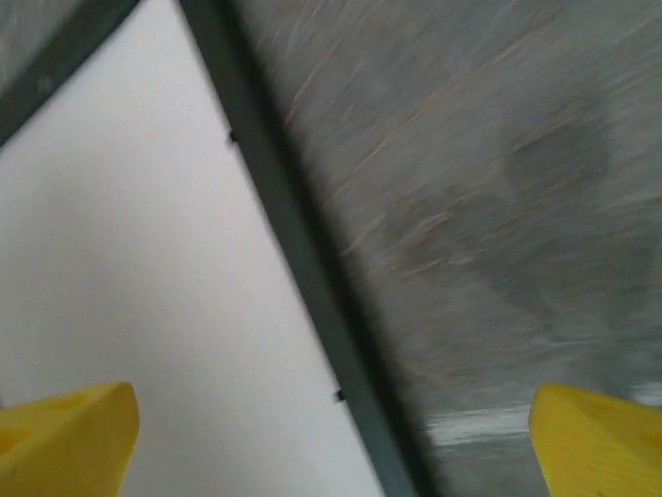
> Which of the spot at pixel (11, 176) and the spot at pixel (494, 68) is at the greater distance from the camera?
spot at pixel (11, 176)
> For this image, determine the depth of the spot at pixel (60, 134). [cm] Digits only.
21.7
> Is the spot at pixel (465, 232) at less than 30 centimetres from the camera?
yes
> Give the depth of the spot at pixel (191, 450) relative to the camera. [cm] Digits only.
23.4
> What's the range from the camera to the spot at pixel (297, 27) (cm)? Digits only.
14.6
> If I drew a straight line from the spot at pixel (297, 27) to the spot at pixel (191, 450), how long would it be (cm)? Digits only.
22.2
